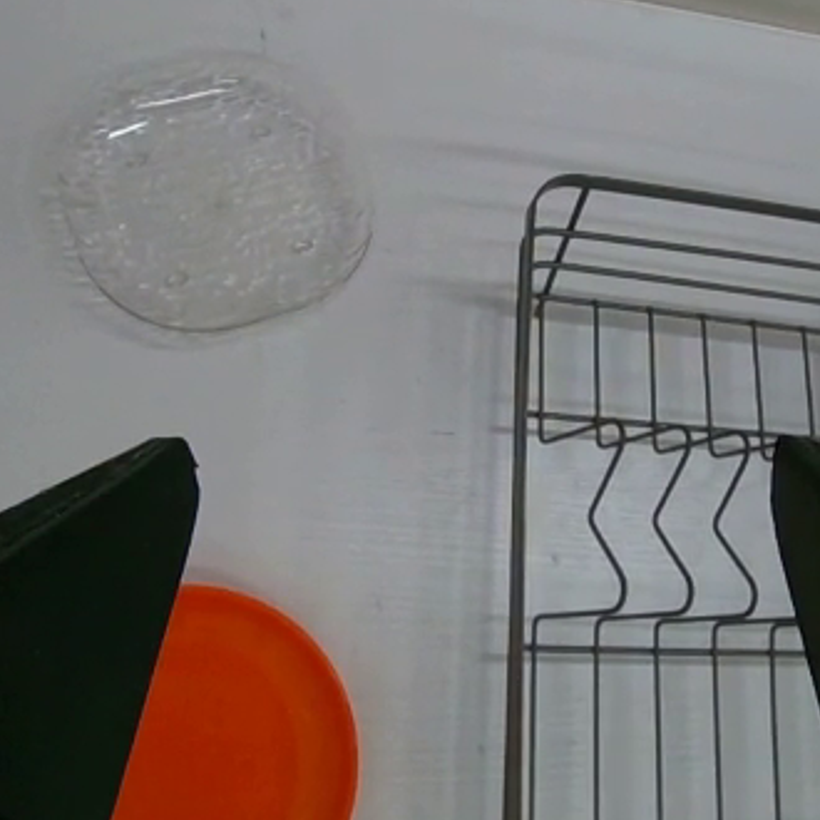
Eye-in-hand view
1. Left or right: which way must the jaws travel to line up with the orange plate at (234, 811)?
left
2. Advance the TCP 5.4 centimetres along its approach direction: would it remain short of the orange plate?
no
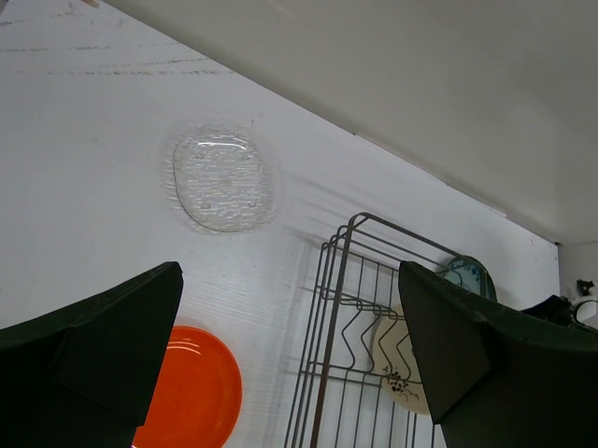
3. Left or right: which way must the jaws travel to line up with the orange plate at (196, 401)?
left
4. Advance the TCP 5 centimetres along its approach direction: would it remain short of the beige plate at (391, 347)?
yes
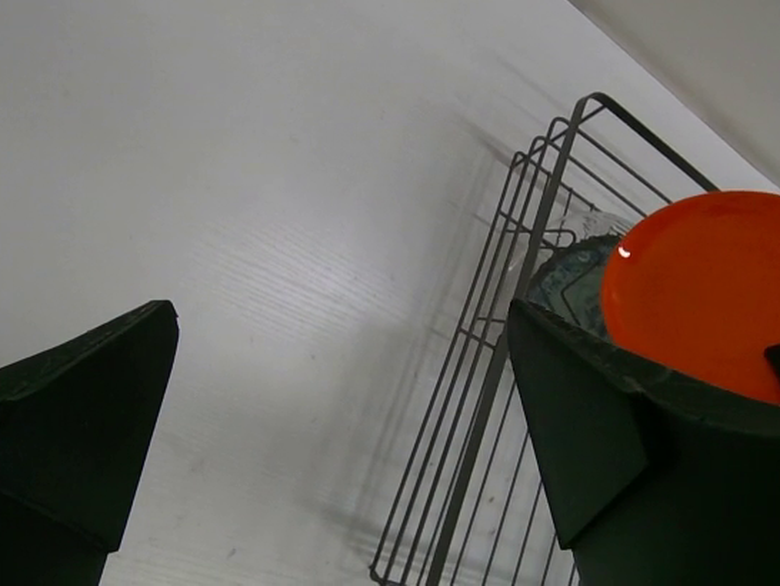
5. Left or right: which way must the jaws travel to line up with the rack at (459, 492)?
right
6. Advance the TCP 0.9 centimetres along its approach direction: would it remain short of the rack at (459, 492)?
yes
